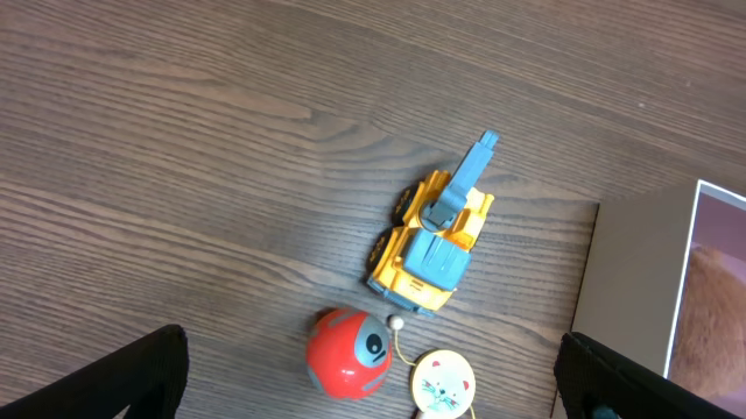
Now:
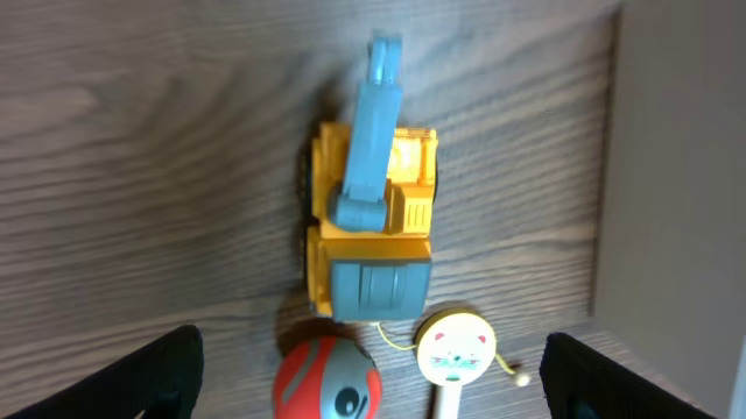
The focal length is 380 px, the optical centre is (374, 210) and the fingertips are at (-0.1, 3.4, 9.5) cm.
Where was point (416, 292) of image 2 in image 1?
[458, 268]
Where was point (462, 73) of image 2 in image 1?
[505, 196]
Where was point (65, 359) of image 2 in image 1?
[181, 247]
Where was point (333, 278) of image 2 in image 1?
[414, 239]
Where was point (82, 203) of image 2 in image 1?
[266, 160]
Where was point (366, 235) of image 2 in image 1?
[438, 230]
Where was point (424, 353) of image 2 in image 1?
[419, 374]
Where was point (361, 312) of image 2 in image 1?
[423, 265]
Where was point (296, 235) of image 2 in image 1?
[374, 240]
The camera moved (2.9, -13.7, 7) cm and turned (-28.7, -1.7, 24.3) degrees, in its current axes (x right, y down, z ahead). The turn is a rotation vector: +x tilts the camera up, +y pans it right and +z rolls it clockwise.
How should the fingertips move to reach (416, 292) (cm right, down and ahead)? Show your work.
In image 1: (458, 268)
Lens distortion: small
Without the rotation = (458, 268) rotated by (28.7, 1.7, -24.3) degrees = (452, 30)
Parallax in y = 30 − 292 = -262 px
Pixels from centre = 30 − 210 = -180 px
Depth = (focal length × move down − pixels from centre × move ahead) / parallax = (380 × (-13.7) − (-180) × 7) / (-262) = (-5206 − (-1260)) / (-262) = -3946 / (-262) = 15.1 cm
Right of the camera = (x − centre x) × depth / focal length = (416 − 374) × 15.1 / 380 = 1.7 cm
Down from the camera = (y − centre y) × depth / focal length = (292 − 210) × 15.1 / 380 = 3.3 cm
From the fingertips = (right, down, depth) − fingertips = (1.7, 3.3, 15.1) − (-0.1, 3.4, 9.5) = (1.8, -0.1, 5.6) cm
Between the fingers? no
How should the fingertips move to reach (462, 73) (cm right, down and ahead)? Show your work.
In image 1: (505, 196)
Lens distortion: small
Without the rotation = (505, 196) rotated by (28.7, 1.7, -24.3) degrees = (479, -85)
Parallax in y = -85 − 73 = -158 px
Pixels from centre = -85 − 210 = -295 px
Depth = (focal length × move down − pixels from centre × move ahead) / parallax = (380 × (-13.7) − (-295) × 7) / (-158) = (-5206 − (-2065)) / (-158) = -3141 / (-158) = 19.9 cm
Right of the camera = (x − centre x) × depth / focal length = (462 − 374) × 19.9 / 380 = 4.6 cm
Down from the camera = (y − centre y) × depth / focal length = (73 − 210) × 19.9 / 380 = -7.2 cm
From the fingertips = (right, down, depth) − fingertips = (4.6, -7.2, 19.9) − (-0.1, 3.4, 9.5) = (4.7, -10.6, 10.4) cm
Between the fingers? no
